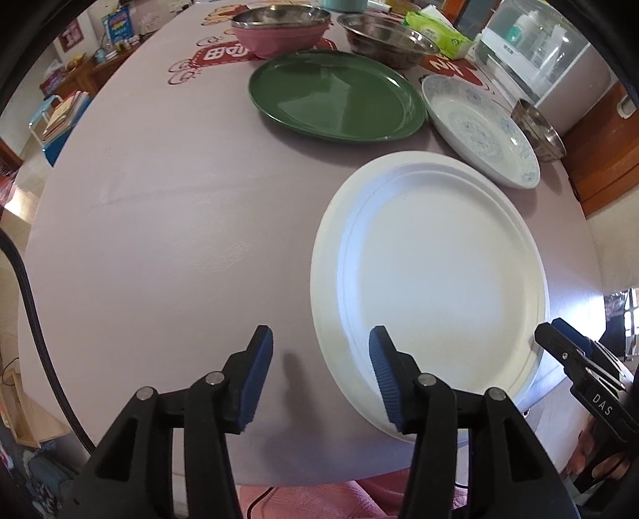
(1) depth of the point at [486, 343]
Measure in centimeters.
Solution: 16.0 cm
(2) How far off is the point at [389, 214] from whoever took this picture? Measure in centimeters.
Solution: 17.7 cm
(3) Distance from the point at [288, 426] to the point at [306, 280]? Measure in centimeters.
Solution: 9.8 cm
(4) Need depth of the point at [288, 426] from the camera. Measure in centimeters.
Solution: 13.5 cm
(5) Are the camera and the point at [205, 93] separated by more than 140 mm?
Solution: yes
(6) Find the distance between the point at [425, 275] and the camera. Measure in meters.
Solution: 0.169 m
